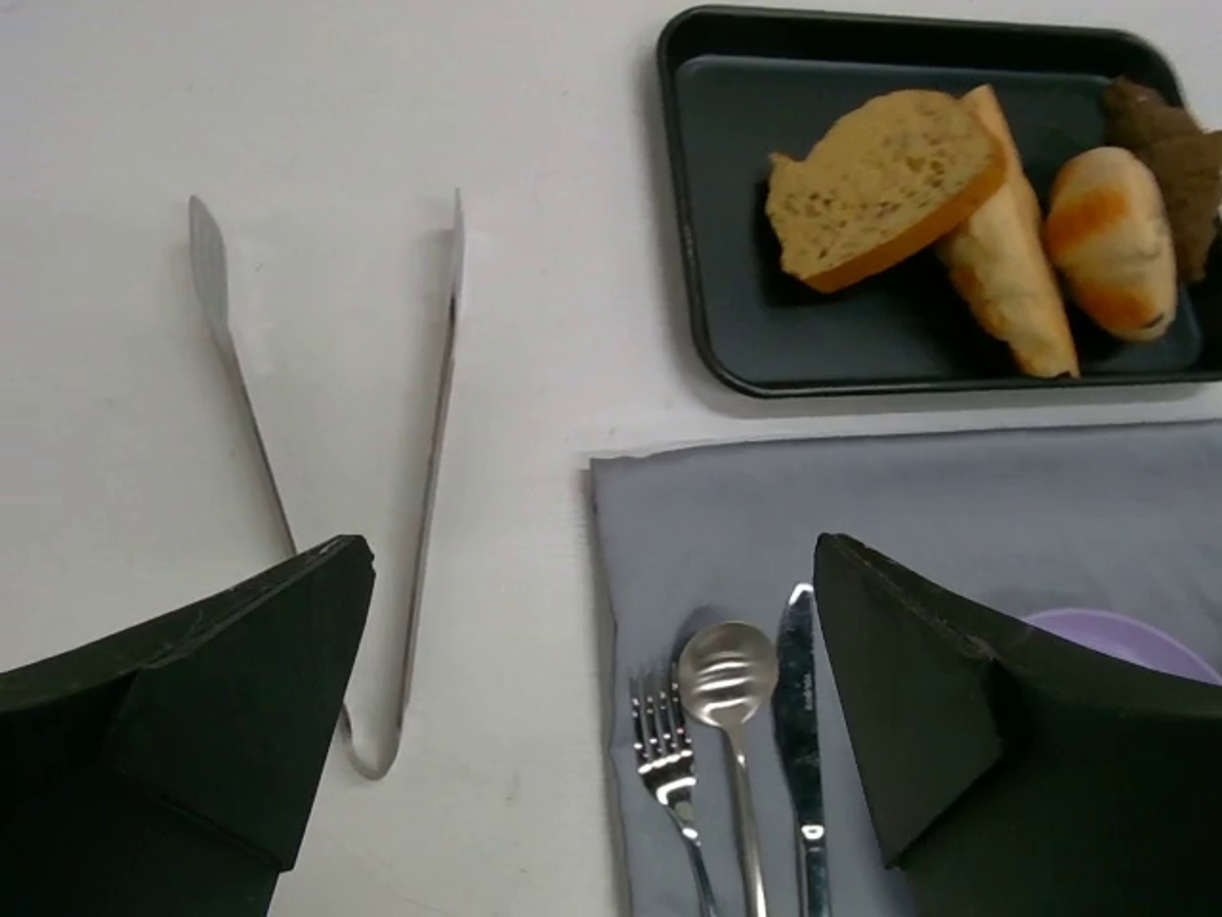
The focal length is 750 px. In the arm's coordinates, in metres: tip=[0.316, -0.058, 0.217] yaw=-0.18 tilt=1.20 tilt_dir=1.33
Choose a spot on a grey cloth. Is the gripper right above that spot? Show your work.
Grey cloth: at (1100, 516)
Where the gripper would land: (537, 638)
Offset right in the image ≈ 0.304 m
Offset up in the image ≈ 0.063 m
Image right, in the arm's axes = (cos(yaw), sin(yaw)) = (cos(-0.18), sin(-0.18)) = (0.984, -0.179)
Image up, in the arm's axes = (-sin(yaw), cos(yaw)) = (0.179, 0.984)
Move = offset right × image right + offset up × image up = 0.304 × (0.984, -0.179) + 0.063 × (0.179, 0.984) = (0.310, 0.008) m
New position = tip + move = (0.316, -0.058) + (0.310, 0.008) = (0.626, -0.050) m
Length of the move = √(0.310² + 0.008²) = 0.310 m
Lined up (within 0.02 m)? 0.310 ≥ 0.02, so no
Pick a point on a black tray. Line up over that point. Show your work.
Black tray: at (757, 81)
Where the gripper would land: (537, 638)
Offset right in the image ≈ 0.125 m
Offset up in the image ≈ 0.328 m
Image right, in the arm's axes = (cos(yaw), sin(yaw)) = (cos(-0.18), sin(-0.18)) = (0.984, -0.179)
Image up, in the arm's axes = (-sin(yaw), cos(yaw)) = (0.179, 0.984)
Move = offset right × image right + offset up × image up = 0.125 × (0.984, -0.179) + 0.328 × (0.179, 0.984) = (0.182, 0.300) m
New position = tip + move = (0.316, -0.058) + (0.182, 0.300) = (0.498, 0.242) m
Length of the move = √(0.182² + 0.300²) = 0.351 m
Lined up before moving (within 0.02 m)? 0.351 ≥ 0.02, so no
